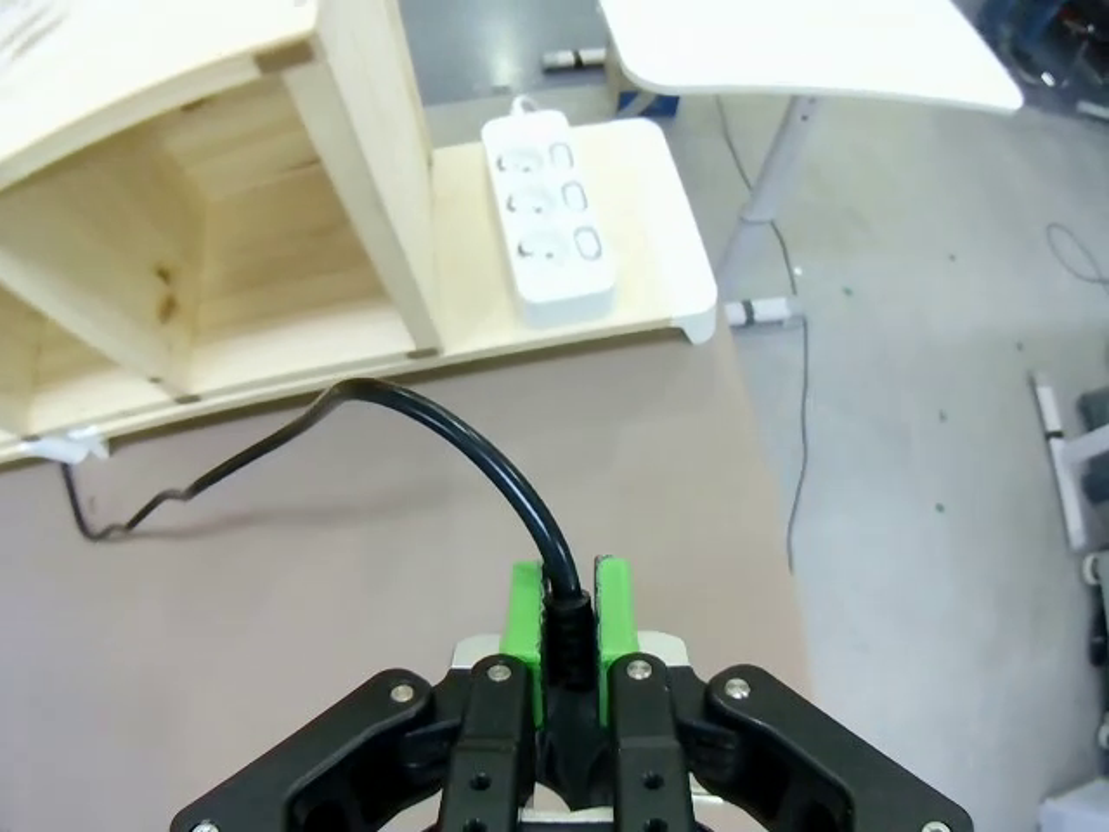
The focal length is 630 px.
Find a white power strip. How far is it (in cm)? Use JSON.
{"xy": [560, 259], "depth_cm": 42.4}
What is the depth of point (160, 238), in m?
0.383
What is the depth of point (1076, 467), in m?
1.375
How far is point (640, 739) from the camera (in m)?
0.091
